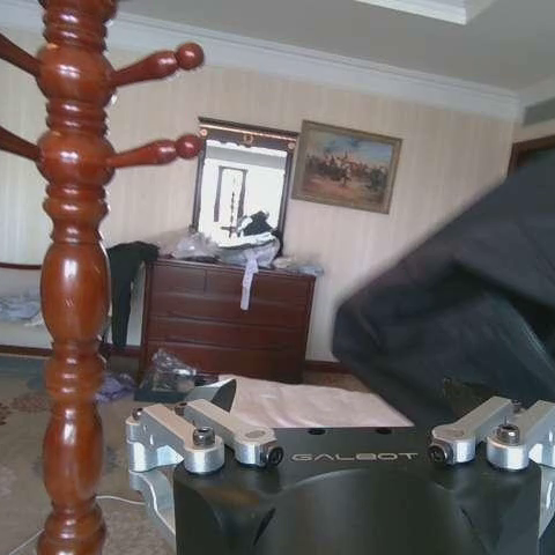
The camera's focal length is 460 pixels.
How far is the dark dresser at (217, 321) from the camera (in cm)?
314.8
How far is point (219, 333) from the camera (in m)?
3.185
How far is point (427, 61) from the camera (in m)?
3.308
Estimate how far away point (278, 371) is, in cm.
328.8
